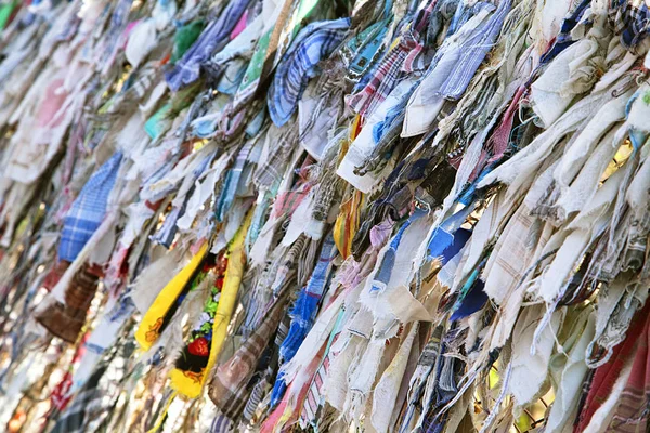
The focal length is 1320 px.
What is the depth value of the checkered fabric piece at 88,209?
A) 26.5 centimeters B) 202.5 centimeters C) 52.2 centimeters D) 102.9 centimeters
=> B
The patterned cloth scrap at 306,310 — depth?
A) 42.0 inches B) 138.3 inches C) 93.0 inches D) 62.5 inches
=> D
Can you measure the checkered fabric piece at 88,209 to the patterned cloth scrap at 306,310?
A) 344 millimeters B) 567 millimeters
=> B
